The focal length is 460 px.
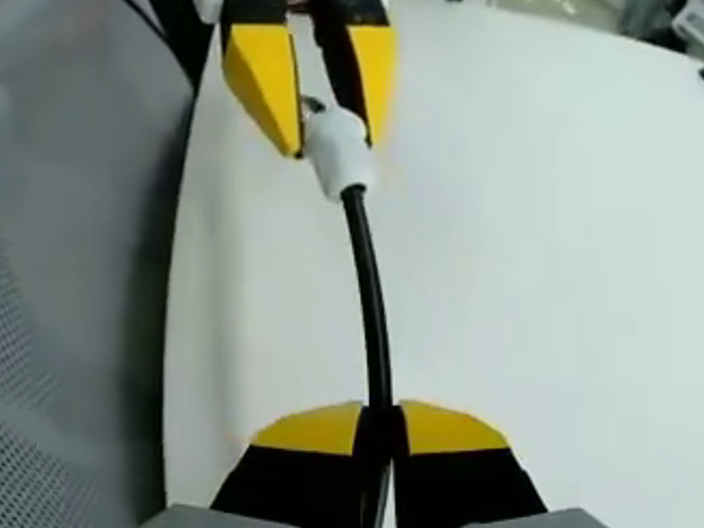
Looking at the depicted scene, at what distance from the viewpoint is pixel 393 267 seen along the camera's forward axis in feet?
1.000

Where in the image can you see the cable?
[368, 295]

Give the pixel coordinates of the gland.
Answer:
[331, 149]

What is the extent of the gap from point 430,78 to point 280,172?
22.7cm

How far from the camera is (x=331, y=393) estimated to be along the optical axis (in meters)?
0.246

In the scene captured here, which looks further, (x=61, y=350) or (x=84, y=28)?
(x=84, y=28)

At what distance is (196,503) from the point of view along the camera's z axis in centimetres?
19.6

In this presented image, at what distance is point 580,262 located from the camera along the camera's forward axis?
0.331 meters

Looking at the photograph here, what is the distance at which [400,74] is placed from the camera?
0.454m

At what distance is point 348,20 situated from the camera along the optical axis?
15.5 centimetres

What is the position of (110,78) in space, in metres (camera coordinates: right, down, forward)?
(-0.179, -0.128, 0.279)

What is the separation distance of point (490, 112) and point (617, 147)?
16.4 cm

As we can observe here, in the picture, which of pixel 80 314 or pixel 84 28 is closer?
pixel 80 314

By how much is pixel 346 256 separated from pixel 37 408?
21.1cm

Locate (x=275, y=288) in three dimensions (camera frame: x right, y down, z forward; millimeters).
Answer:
(-47, 16, 280)

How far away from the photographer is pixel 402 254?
1.021ft

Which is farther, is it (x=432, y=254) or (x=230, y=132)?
(x=230, y=132)

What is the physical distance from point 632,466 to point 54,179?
395mm

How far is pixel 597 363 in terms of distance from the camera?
0.279 meters
